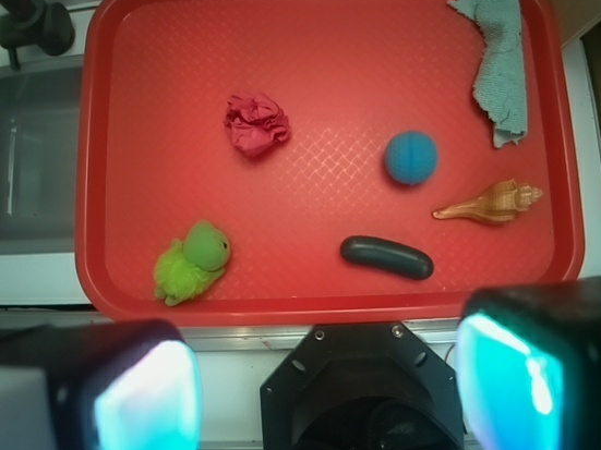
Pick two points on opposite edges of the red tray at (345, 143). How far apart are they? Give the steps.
True size ≈ 40.8 cm
Edge pixels: (79, 154), (571, 134)
Size in the image = √((571 − 79)² + (154 − 134)²) = 492 px
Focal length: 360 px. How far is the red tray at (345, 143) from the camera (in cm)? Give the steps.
Distance = focal length × true size ÷ size in the image = 360 × 40.8 ÷ 492 = 29.9 cm
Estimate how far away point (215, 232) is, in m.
0.274
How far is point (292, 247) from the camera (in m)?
0.292
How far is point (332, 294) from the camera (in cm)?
29.0
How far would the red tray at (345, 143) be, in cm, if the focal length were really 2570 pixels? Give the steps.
Distance = focal length × true size ÷ size in the image = 2570 × 40.8 ÷ 492 = 213.1 cm
